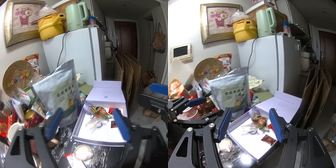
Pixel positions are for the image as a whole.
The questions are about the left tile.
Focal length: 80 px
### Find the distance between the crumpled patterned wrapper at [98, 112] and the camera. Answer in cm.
34.4 cm

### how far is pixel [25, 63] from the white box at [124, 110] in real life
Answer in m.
0.639 m

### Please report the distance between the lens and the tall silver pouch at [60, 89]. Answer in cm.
29.5 cm

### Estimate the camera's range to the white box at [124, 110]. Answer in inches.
13.7 in

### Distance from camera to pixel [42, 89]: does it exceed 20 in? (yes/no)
No

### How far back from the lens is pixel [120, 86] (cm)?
56.2 cm

